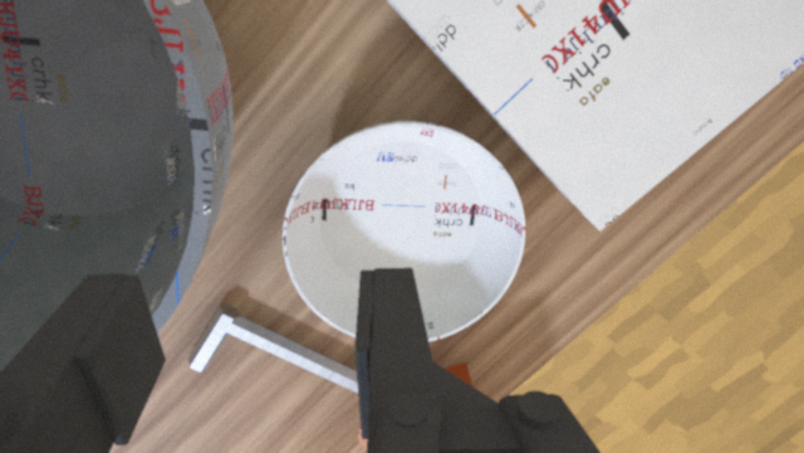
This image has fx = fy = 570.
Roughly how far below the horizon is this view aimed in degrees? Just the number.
66
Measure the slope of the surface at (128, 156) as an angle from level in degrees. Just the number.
0
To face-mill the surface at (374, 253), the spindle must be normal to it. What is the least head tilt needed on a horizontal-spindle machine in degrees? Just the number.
90
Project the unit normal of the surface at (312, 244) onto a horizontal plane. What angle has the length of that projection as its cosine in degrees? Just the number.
41
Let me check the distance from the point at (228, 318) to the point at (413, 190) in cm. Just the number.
8.9
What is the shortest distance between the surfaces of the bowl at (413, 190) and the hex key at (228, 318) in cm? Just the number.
3.1
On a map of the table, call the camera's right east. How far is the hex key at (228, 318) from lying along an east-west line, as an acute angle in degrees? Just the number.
33
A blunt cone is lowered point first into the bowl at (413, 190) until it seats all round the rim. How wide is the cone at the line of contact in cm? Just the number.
8.1
